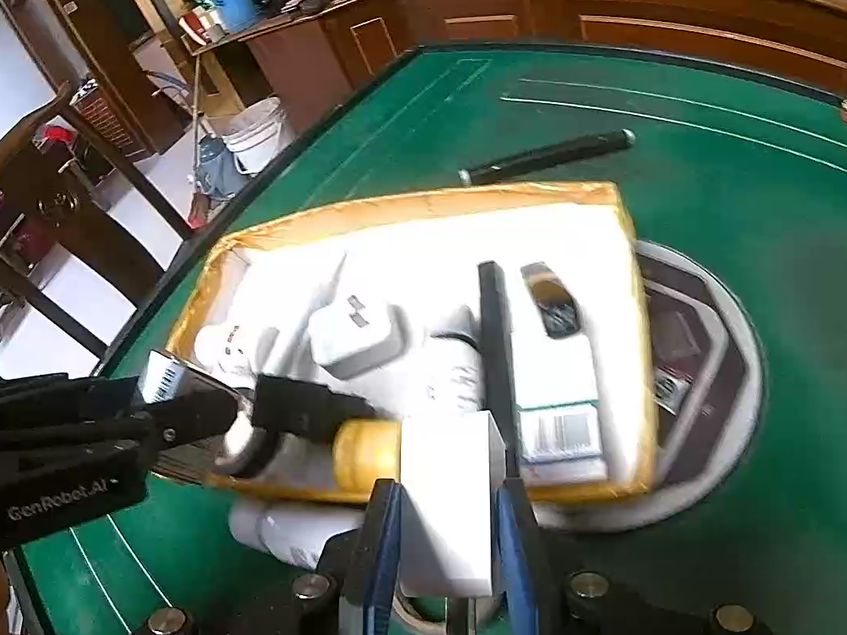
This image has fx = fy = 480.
Hit the round inset from its right side, as seen in the image: would it move toward the picture's middle?
yes

Scanning the photo from top to bottom, do you reach the white bottle at (287, 533) after the round inset?
yes

Coming at the round inset from the side opposite the white plug charger: is that the right or left in the camera image?
right

